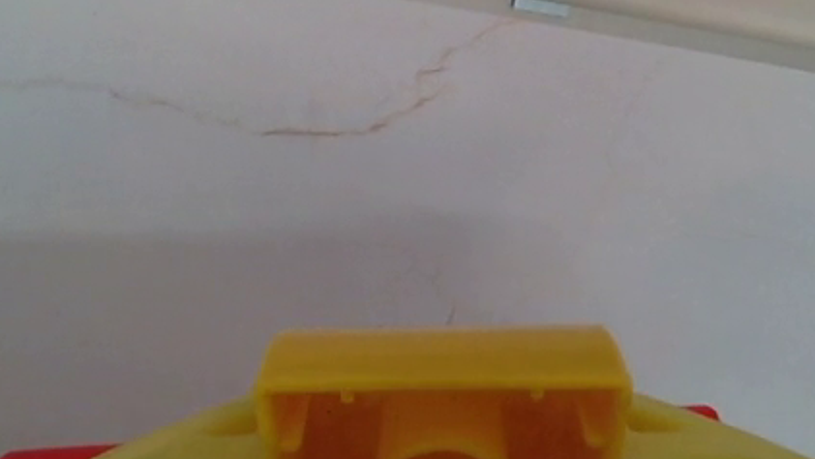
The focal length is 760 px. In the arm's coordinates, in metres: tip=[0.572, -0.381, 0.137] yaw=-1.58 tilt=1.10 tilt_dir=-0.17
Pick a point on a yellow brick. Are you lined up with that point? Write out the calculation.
Yellow brick: at (442, 427)
Going straight down, the gripper lands at: (445, 429)
Gap right in the picture ≈ -0.008 m
Gap up in the picture ≈ -0.008 m
Picture right, in the arm's axes = (cos(yaw), sin(yaw)) = (cos(-1.58), sin(-1.58)) = (-0.009, -1.000)
Picture up, in the arm's axes = (-sin(yaw), cos(yaw)) = (1.000, -0.009)
Move = gap right × picture right + gap up × picture up = -0.008 × (-0.009, -1.000) + (-0.008) × (1.000, -0.009) = (-0.008, 0.008) m
Target = tip + move = (0.572, -0.381) + (-0.008, 0.008) = (0.564, -0.373) m
Length of the move = √((-0.008)² + 0.008²) = 0.011 m
Lined up (within 0.02 m)? 0.011 < 0.02, so yes
